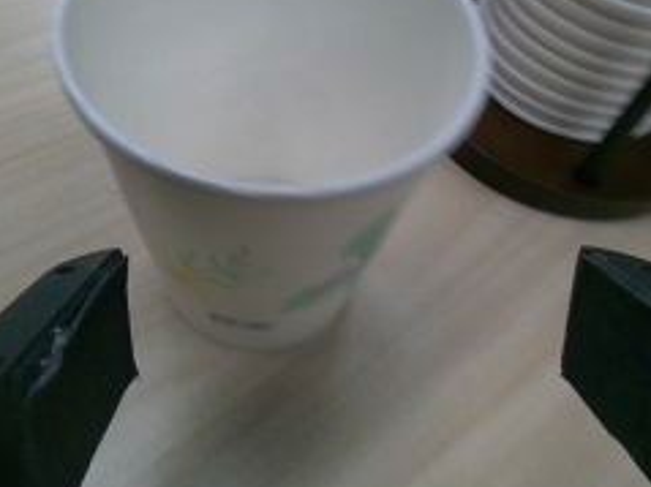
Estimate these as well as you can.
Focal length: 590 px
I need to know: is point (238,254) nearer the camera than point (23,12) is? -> yes
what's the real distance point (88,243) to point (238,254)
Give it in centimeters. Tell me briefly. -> Close to 7.8 cm.
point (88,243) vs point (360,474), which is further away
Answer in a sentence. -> Point (88,243) is further away.
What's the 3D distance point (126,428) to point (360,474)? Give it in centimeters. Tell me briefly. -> ~5.5 cm
